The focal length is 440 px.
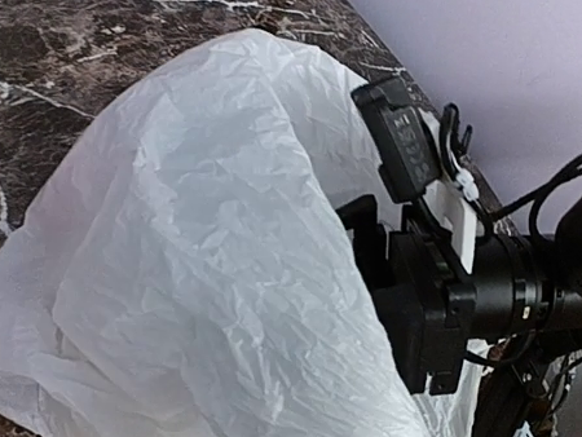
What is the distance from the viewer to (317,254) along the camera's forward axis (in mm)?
140

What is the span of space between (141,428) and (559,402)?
556 millimetres

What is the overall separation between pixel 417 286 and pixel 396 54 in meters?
0.695

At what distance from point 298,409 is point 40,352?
14.3cm

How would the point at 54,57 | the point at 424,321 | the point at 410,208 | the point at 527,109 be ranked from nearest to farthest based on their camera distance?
the point at 424,321 → the point at 410,208 → the point at 54,57 → the point at 527,109

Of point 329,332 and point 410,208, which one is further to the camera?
point 410,208

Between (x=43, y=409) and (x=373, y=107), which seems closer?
(x=373, y=107)

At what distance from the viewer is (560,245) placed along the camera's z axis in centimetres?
18.8

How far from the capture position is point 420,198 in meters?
0.209

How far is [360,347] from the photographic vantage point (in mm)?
127

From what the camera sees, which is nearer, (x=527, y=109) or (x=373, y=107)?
(x=373, y=107)

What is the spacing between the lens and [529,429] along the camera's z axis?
45.3 centimetres

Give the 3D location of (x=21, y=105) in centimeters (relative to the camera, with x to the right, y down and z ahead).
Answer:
(-22.1, -9.6, 31.2)

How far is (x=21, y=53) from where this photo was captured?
33.2 centimetres

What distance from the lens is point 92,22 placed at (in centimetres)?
39.1

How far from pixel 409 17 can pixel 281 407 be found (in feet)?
2.511

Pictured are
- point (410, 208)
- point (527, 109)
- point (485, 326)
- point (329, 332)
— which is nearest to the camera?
point (329, 332)

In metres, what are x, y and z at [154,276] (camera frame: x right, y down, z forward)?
(-0.046, 0.019, 0.145)

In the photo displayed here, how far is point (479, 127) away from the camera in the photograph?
71.2cm

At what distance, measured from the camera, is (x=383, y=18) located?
30.01 inches

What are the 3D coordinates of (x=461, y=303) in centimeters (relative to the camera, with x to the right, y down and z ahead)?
(7.1, 3.5, 17.3)

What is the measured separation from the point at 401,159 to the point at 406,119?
1.7 cm

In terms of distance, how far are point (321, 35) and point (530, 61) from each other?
0.338m
